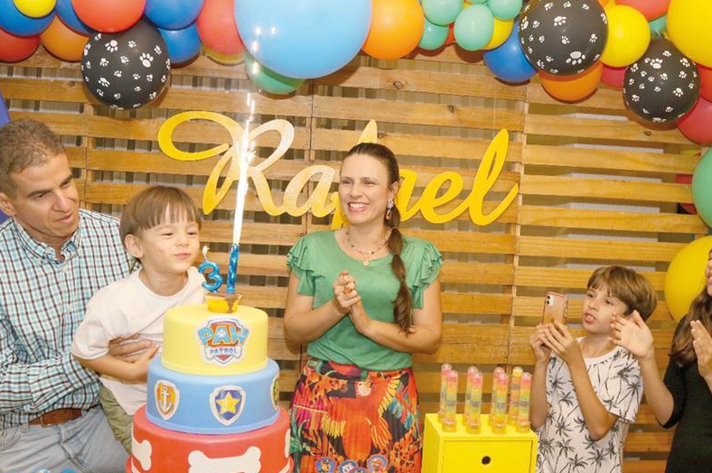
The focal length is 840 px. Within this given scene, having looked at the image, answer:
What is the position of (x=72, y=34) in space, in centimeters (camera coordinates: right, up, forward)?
(-122, 87, 362)

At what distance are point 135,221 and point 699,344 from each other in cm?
188

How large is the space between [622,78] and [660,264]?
114 cm

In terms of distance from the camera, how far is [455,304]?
421 cm

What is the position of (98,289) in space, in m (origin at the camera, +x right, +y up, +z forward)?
(-0.86, -0.18, 2.81)

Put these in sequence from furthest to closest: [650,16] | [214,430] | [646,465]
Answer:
1. [646,465]
2. [650,16]
3. [214,430]

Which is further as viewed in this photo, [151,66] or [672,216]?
[672,216]

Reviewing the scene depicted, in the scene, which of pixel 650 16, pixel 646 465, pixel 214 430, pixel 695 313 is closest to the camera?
pixel 214 430

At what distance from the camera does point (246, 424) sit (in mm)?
2022

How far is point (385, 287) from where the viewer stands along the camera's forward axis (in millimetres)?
3130

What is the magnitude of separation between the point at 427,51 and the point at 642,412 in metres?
2.21

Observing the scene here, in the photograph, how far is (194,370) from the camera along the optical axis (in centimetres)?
203

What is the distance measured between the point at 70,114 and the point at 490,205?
82.4 inches

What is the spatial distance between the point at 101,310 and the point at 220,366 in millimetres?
627

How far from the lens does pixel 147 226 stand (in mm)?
2564

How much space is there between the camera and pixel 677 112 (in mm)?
3655

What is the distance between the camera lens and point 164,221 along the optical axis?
8.35 ft

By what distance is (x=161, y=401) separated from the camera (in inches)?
80.1

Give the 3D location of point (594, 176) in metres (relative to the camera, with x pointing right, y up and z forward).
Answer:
(1.28, 0.32, 4.45)

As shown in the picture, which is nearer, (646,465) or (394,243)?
(394,243)

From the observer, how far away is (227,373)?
6.71ft

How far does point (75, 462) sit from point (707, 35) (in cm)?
297

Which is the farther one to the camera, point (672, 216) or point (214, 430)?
point (672, 216)
